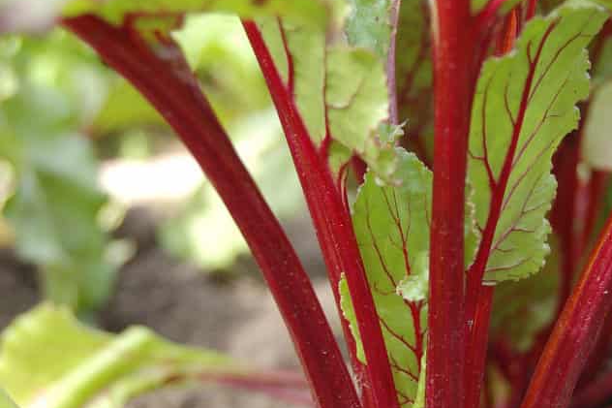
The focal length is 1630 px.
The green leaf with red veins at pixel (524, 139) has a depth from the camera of 0.493 m.
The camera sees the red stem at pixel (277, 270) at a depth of 0.474 m.
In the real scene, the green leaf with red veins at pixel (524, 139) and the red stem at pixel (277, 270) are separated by 0.086 m, point to point.
